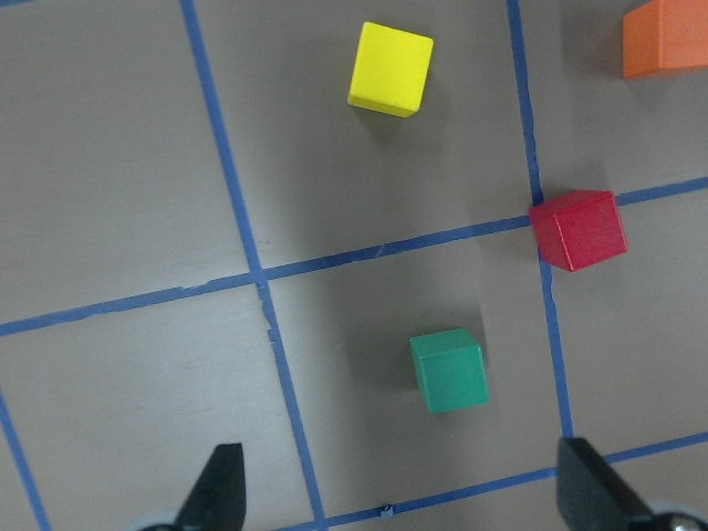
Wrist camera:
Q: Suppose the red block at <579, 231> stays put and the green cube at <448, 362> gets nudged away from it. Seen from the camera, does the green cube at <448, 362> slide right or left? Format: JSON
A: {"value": "left"}
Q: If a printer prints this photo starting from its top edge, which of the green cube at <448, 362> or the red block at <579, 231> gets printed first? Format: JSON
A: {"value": "the red block"}
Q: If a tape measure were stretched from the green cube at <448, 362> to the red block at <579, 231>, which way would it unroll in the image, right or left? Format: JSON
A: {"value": "right"}
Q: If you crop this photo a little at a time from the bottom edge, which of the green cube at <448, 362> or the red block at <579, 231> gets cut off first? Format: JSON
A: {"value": "the green cube"}
